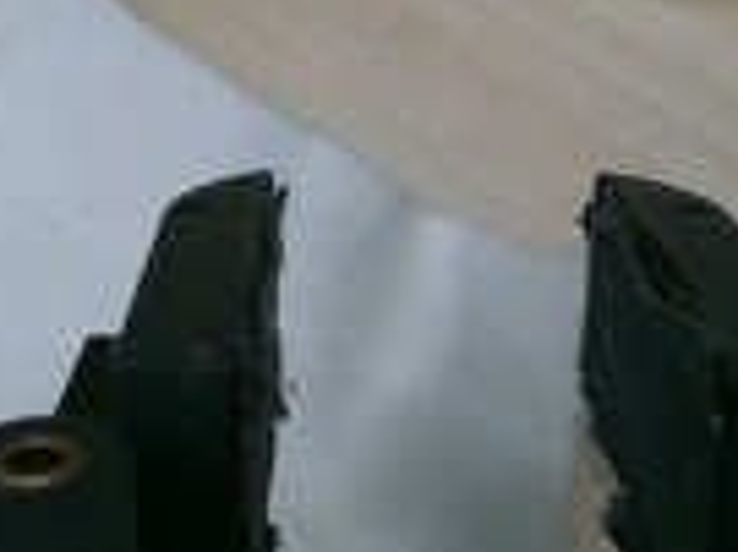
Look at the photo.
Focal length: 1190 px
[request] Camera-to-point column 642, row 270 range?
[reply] around 84 millimeters
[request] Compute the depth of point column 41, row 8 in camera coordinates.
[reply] around 171 millimeters
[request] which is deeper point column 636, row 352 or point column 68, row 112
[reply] point column 68, row 112
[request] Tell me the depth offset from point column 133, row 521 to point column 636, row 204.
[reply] around 28 millimeters
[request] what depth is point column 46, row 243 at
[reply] around 160 millimeters
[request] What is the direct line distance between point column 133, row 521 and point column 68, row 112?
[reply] around 113 millimeters
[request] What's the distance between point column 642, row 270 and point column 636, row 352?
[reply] around 6 millimeters
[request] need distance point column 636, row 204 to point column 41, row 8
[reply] around 110 millimeters
